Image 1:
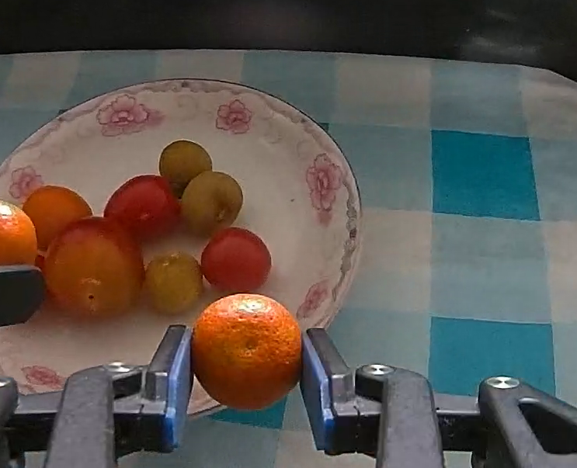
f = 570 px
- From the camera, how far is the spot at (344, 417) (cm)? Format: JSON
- {"result_cm": 9.9}
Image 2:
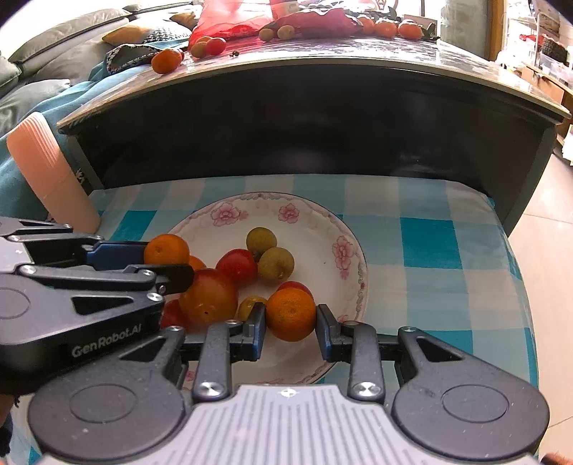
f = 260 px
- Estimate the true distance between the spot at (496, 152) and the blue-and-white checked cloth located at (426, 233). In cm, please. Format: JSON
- {"result_cm": 12.8}
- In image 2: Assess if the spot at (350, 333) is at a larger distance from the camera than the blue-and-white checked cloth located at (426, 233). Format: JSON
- {"result": false}
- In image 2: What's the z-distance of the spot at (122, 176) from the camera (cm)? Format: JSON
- {"result_cm": 33.8}
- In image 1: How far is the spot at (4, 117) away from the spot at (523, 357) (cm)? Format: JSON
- {"result_cm": 33.0}
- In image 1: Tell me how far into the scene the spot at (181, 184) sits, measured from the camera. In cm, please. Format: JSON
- {"result_cm": 26.8}
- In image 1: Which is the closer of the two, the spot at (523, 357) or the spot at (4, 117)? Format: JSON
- {"result": "spot at (523, 357)"}
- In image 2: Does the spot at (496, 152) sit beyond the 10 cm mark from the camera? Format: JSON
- {"result": true}
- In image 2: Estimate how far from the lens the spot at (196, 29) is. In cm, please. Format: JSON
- {"result_cm": 49.5}
